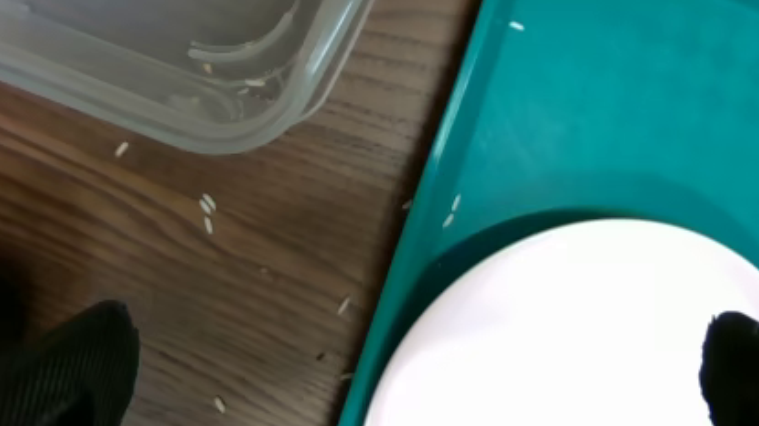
How much approach distance remains between the fingertips and the white bowl at pixel (544, 364)? Round it. Reply in plain English. Counting only the direction the gripper points, the white bowl at pixel (544, 364) is ahead of the jaw tips by 10 centimeters.
How much approach distance remains between the fingertips and the teal tray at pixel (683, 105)? Round it. Reply in plain English. Counting only the direction the gripper points, the teal tray is ahead of the jaw tips by 16 centimeters.
Which way, and how far, should the hand shift sideways to be centered on the white bowl at pixel (544, 364)? Round it. Reply in plain English. Laterally, the white bowl at pixel (544, 364) lies away from the gripper tips by 5 centimeters right.
